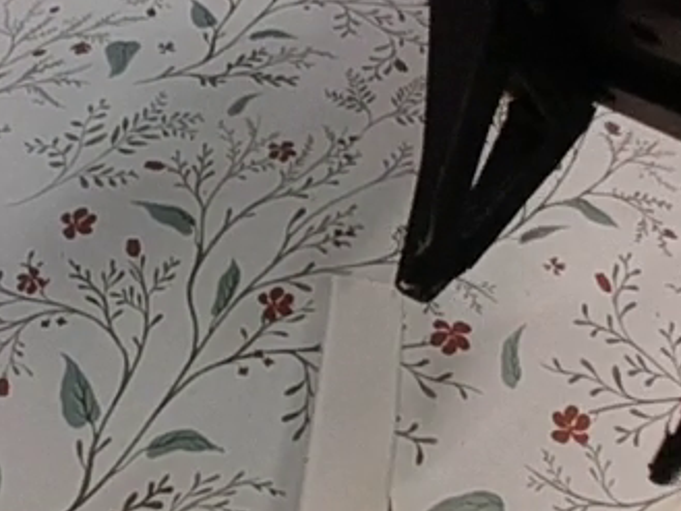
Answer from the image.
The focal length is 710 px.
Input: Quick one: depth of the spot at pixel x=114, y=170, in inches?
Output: 12.5
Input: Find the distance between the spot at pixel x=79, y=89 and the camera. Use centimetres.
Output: 34.8
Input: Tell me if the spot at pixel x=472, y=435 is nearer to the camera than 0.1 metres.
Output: No
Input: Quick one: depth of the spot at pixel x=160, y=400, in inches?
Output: 10.0
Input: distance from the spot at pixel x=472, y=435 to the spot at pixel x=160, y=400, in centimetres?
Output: 12.0
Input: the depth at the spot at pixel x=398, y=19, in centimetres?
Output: 42.6
